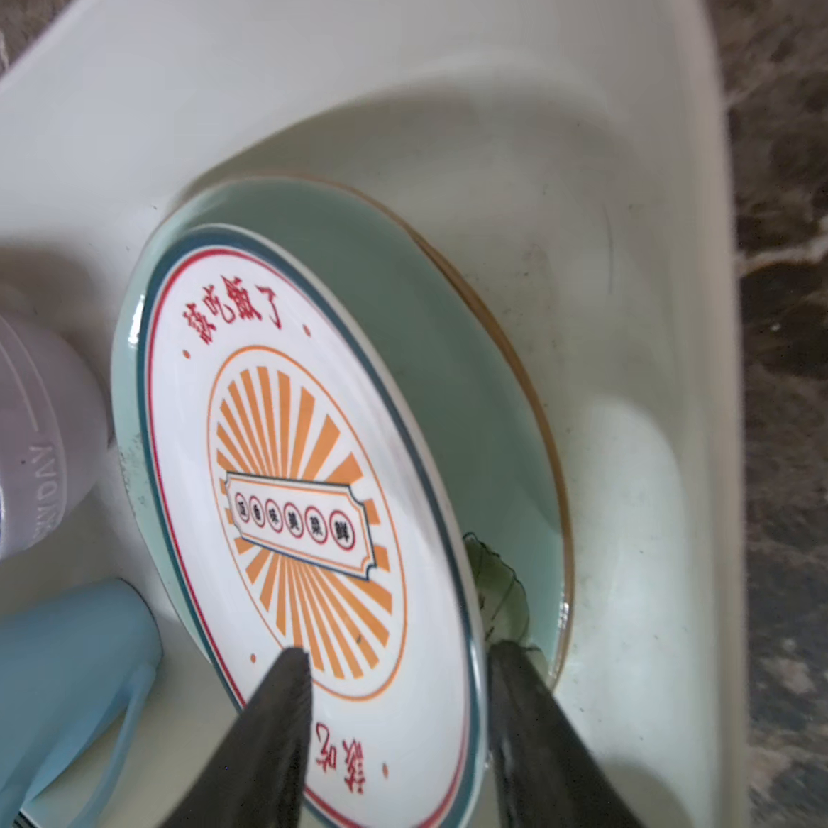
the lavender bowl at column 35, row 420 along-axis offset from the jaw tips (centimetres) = 11.2
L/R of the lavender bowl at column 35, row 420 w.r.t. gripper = left
